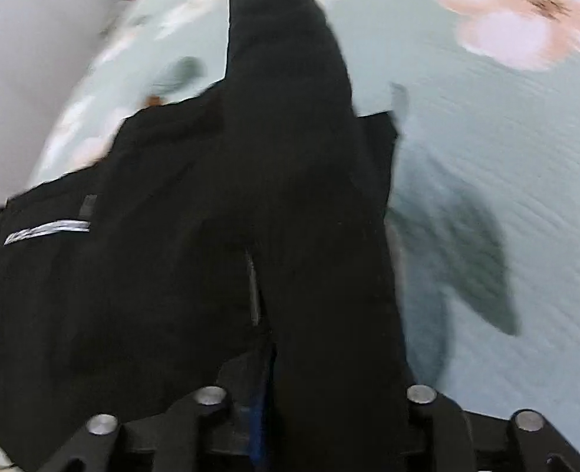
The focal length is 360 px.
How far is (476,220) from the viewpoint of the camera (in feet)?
0.606

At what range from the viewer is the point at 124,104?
0.516 meters

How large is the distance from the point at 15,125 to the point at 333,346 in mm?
1646

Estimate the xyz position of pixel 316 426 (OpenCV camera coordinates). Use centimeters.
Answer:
(0.6, 4.8, 8.3)

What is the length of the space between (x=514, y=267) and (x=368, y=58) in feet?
0.701

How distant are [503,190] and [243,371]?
0.174 metres

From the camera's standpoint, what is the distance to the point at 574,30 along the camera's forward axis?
19.1 cm

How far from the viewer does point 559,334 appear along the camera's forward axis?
0.454 ft

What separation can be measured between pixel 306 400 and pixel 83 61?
194.5cm

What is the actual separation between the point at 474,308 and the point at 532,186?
81mm

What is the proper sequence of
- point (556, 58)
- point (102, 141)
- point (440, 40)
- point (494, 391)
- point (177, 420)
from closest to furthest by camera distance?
point (177, 420) < point (494, 391) < point (556, 58) < point (440, 40) < point (102, 141)

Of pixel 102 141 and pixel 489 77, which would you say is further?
pixel 102 141

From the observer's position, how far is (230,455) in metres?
0.068

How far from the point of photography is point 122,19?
95.1 cm

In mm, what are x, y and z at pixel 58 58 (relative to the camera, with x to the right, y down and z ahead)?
(-1123, -835, 1307)

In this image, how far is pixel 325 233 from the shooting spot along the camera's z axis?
0.107 m

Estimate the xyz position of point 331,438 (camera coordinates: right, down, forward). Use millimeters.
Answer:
(10, 51, 80)

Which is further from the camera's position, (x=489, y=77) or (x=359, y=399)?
(x=489, y=77)

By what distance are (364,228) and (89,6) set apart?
2.122 meters

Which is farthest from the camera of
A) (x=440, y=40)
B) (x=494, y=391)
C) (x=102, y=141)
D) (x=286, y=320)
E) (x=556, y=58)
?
(x=102, y=141)

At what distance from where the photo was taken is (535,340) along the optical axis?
0.144 metres

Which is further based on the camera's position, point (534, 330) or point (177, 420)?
point (534, 330)

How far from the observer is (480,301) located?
6.57 inches
